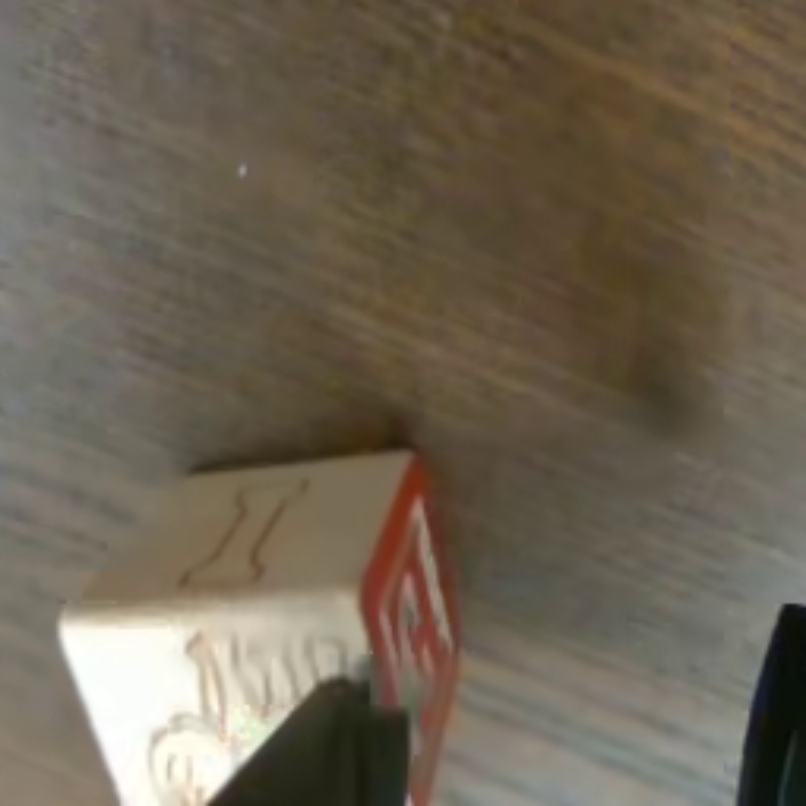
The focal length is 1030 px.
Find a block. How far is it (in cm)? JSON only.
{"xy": [273, 589], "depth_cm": 9.6}
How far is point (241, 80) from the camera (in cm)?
10.6
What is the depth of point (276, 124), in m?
0.108
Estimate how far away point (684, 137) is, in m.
0.104
